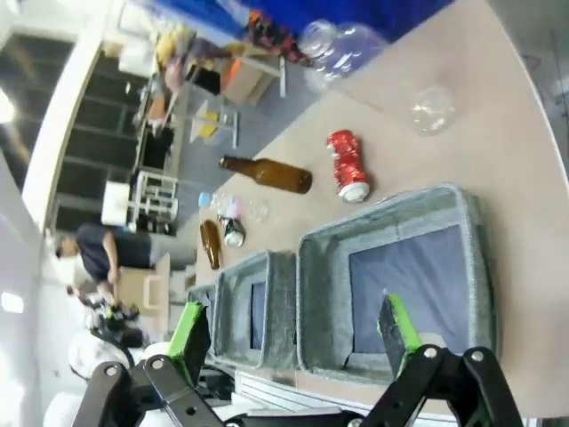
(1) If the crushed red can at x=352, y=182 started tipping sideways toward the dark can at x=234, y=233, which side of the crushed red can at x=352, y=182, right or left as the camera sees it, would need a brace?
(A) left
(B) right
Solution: A
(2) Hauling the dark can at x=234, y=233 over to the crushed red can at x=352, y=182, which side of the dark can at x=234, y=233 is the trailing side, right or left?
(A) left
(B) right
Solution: A
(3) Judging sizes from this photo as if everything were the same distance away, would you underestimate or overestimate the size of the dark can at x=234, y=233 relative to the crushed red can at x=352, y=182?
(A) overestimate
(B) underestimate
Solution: B
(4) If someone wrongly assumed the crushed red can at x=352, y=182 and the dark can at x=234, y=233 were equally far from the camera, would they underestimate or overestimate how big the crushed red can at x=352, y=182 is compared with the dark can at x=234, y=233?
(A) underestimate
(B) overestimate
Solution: B
